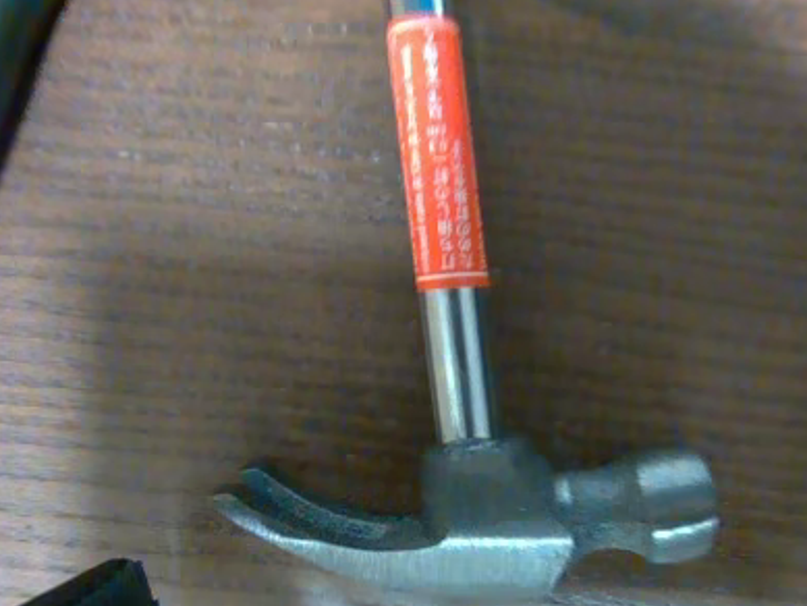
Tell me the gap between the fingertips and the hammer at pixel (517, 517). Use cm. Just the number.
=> 1.6
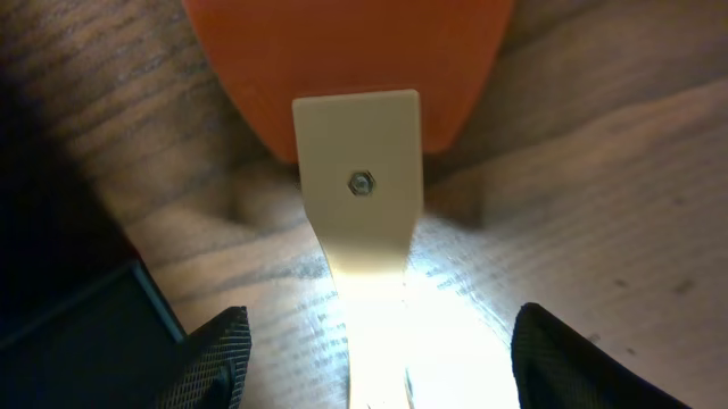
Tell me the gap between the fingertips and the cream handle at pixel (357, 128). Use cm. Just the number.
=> 5.5
